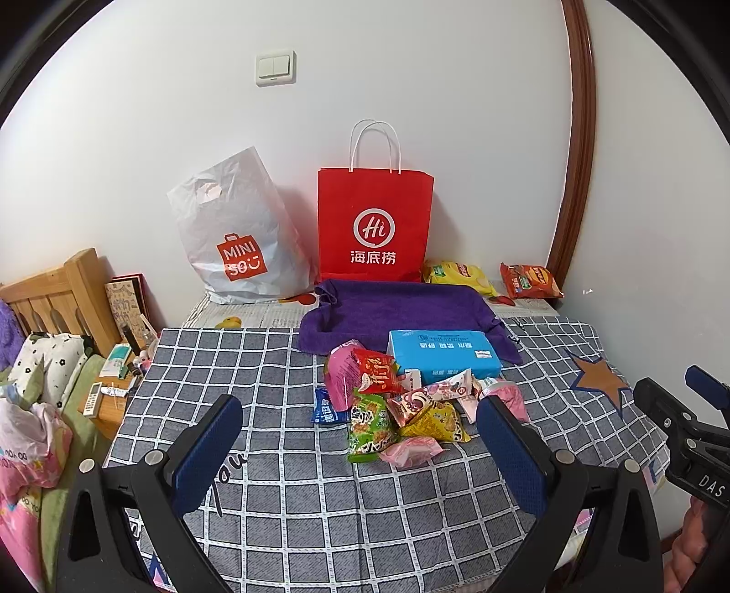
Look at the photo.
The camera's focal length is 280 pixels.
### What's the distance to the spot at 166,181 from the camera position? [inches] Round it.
21 inches

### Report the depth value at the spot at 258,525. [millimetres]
211 millimetres

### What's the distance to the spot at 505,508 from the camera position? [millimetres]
226 millimetres

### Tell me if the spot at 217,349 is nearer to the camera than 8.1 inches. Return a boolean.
false

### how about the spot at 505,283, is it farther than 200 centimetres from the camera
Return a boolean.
false

